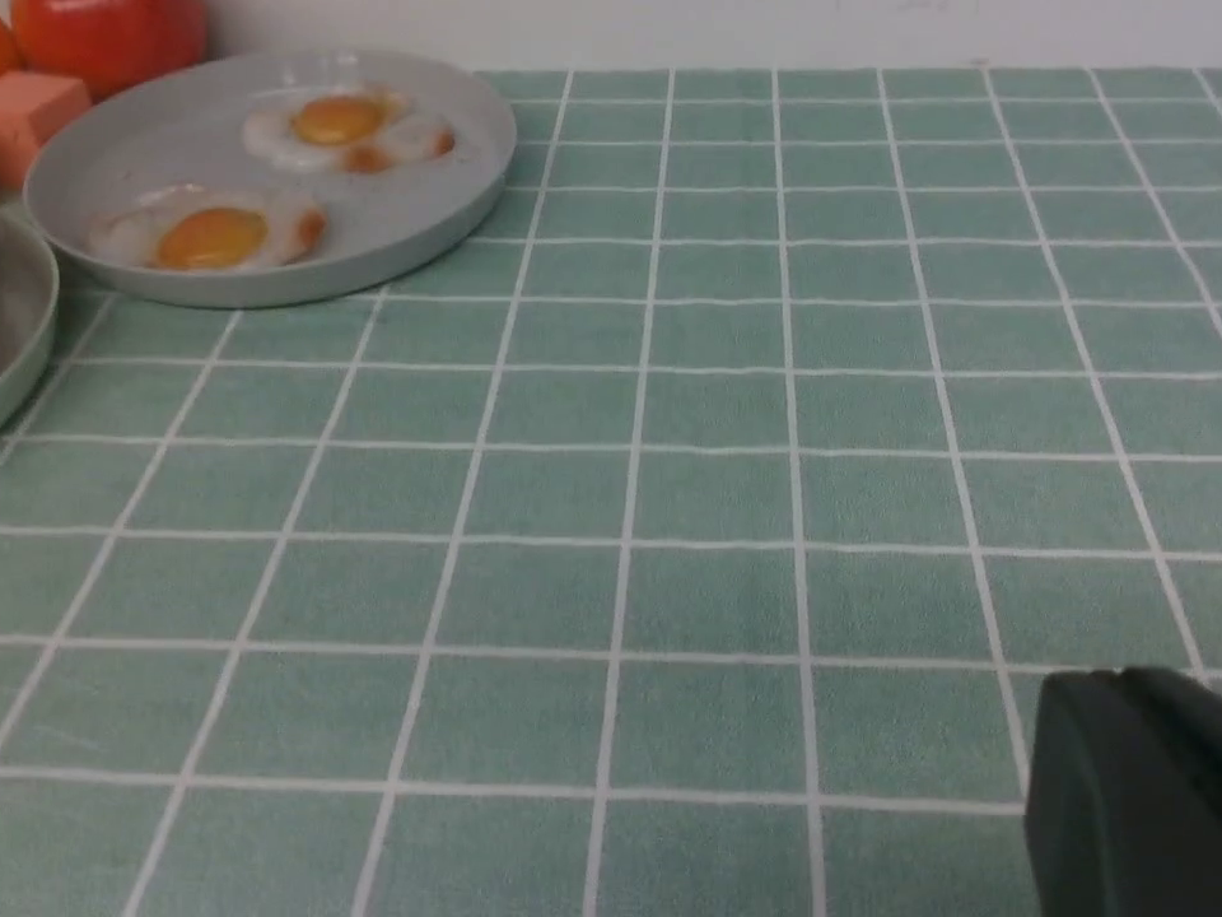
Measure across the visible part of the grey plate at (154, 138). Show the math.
Physical size ≈ 18.4 cm
Edge pixels: (23, 196), (508, 163)
Size in pixels = √((508 - 23)² + (196 - 163)²) = 486 px
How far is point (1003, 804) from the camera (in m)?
0.260
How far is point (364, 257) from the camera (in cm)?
40.7
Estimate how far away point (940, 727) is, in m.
0.276
